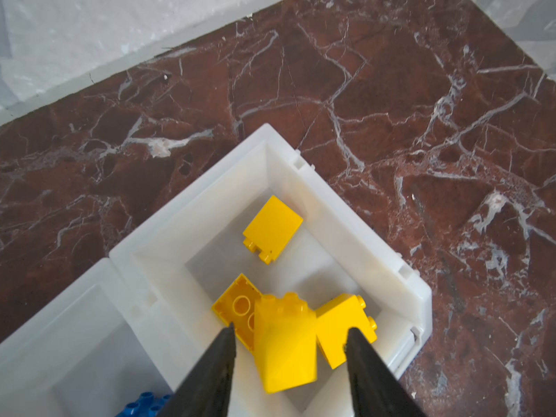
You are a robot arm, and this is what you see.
Of the spot at (483, 329) and the spot at (489, 53), the camera is closer to the spot at (483, 329).
Of the spot at (17, 81) and the spot at (279, 225), the camera is closer to the spot at (279, 225).
Of the spot at (108, 371) and the spot at (163, 164), the camera is closer to the spot at (108, 371).
The image puts the spot at (459, 32) at a depth of 0.28 m.
In the real scene, the spot at (489, 53) and the spot at (163, 164) are separated by 0.40 m, point to point.
